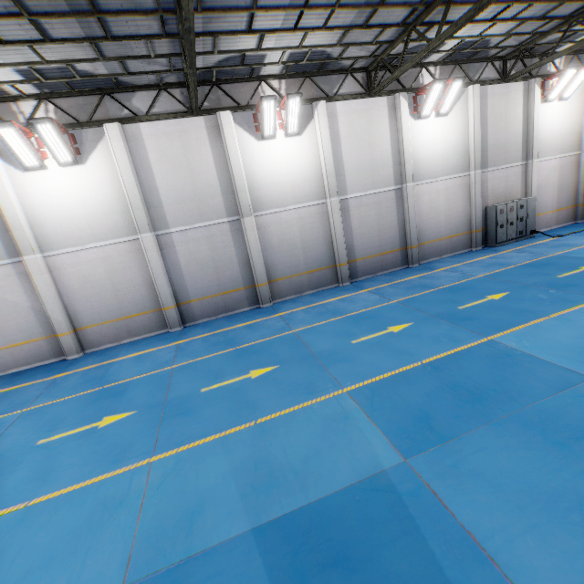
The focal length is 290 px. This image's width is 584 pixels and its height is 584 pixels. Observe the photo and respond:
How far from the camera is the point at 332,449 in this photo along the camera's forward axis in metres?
4.91

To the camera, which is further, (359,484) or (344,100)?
(344,100)

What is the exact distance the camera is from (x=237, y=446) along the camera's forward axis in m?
5.37

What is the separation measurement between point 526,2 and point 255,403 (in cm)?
1550

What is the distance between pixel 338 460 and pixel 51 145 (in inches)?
490

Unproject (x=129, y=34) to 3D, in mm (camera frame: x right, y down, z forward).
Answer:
(-4347, -6880, 7793)

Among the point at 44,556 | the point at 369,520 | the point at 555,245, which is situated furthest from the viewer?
the point at 555,245

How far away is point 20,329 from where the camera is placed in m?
11.0

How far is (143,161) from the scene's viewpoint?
11.0 meters

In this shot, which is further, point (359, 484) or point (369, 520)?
point (359, 484)

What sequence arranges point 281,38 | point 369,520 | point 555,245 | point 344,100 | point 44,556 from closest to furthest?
point 369,520 < point 44,556 < point 281,38 < point 344,100 < point 555,245

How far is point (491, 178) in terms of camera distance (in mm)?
15586

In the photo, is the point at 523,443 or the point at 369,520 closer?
the point at 369,520

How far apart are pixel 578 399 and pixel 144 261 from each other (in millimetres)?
13060

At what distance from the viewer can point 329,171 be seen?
42.0ft

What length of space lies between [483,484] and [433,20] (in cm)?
1353

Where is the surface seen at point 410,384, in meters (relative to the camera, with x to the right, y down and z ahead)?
(2.49, 1.95, 6.15)

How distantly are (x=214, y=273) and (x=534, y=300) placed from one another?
37.2 feet

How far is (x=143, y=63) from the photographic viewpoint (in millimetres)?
9211

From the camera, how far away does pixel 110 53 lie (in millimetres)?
8422

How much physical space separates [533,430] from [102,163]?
14.0 m

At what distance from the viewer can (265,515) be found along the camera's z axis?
13.3ft

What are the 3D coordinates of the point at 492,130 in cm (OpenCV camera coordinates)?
(1027, -831, 1498)
